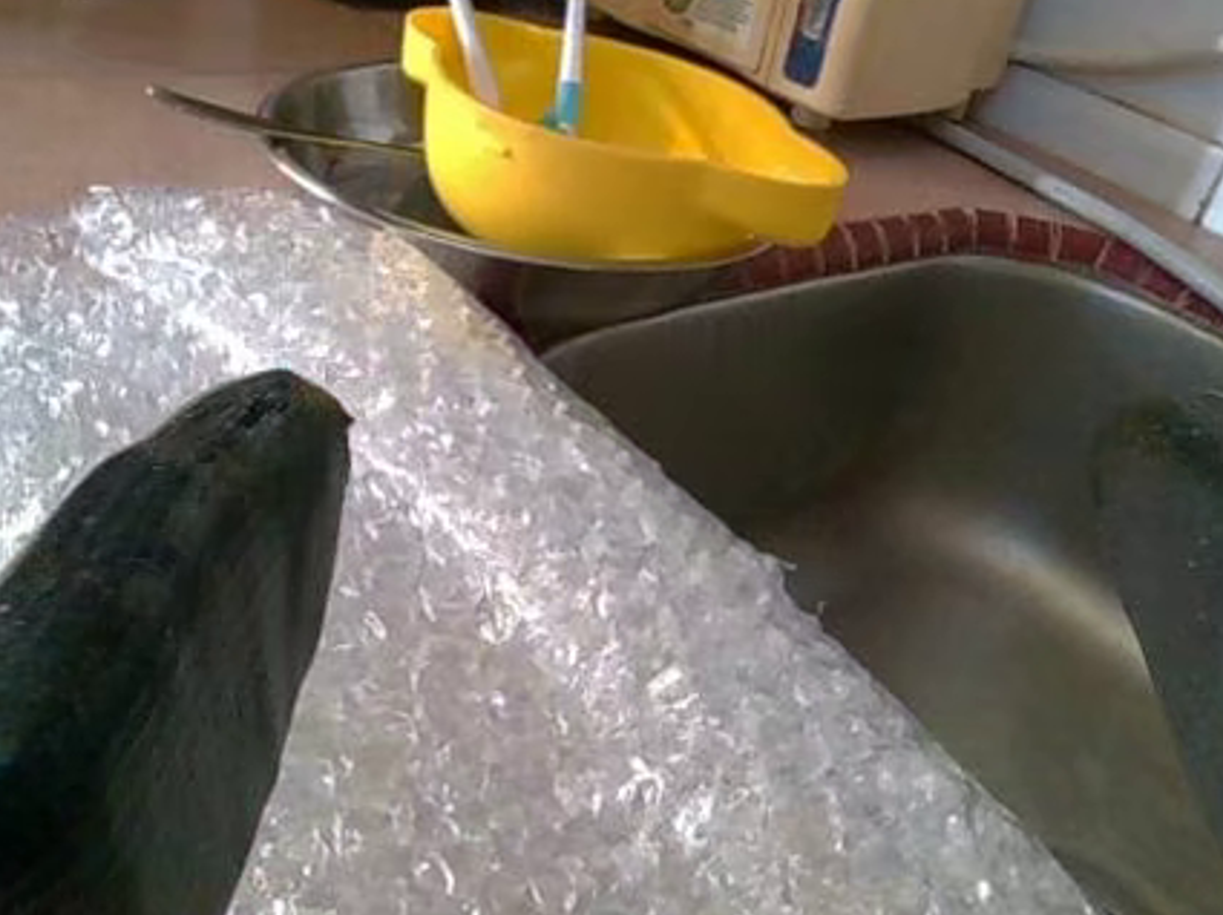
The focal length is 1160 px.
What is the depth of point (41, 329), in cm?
24.3
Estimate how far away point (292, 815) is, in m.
0.16
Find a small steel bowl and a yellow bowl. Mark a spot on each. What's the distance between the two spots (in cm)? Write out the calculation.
Small steel bowl: at (551, 300), depth ≈ 32.4 cm
Yellow bowl: at (686, 168), depth ≈ 29.8 cm
Difference across the image ≈ 4.9 cm
Depth difference = 32.4 - 29.8 = 2.6 cm
Distance = √(difference across the image² + depth difference²) = √(4.9² + 2.6²) = 5.5 cm
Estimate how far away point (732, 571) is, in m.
0.21
